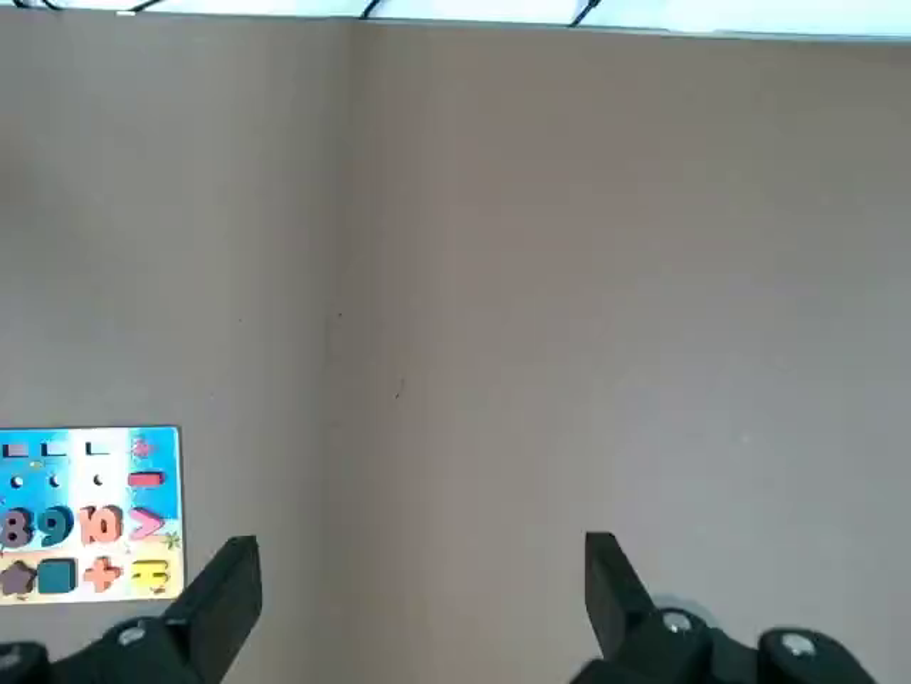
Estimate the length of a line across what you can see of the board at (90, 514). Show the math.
Real size ≈ 17.7 cm
Endpoints: (89, 429), (92, 600)
Size in the image = √((92 − 89)² + (600 − 429)²) = 171 px
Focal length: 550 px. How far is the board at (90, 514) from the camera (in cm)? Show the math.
Depth = focal length × real size ÷ size in the image = 550 × 17.7 ÷ 171 = 56.9 cm
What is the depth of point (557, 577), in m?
0.582
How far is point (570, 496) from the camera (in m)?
0.582
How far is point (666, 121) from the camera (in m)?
0.579
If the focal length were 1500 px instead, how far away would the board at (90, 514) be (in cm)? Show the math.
Depth = focal length × real size ÷ size in the image = 1500 × 17.7 ÷ 171 = 155.3 cm
